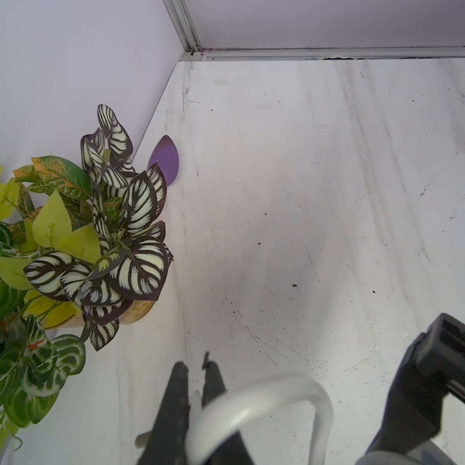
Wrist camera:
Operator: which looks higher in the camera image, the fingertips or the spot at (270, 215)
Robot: the spot at (270, 215)
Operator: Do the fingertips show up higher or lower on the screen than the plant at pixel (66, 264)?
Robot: lower
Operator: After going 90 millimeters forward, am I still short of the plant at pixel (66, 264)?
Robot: yes
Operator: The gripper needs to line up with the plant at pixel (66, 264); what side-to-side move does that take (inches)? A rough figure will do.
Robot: left by 5 inches
